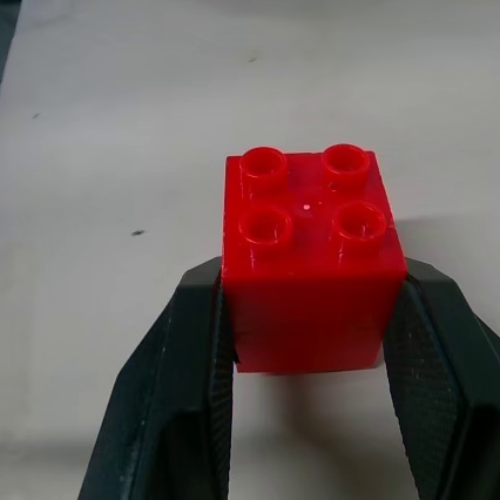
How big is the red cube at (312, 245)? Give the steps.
Actual size ~ 4.4 cm
Edges: (310, 154), (316, 371)
Size in pixels = sqrt((316 - 310)**2 + (371 - 154)**2) = 217 px
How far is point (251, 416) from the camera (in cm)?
10.1
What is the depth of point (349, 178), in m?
0.086
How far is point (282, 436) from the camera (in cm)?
9.8
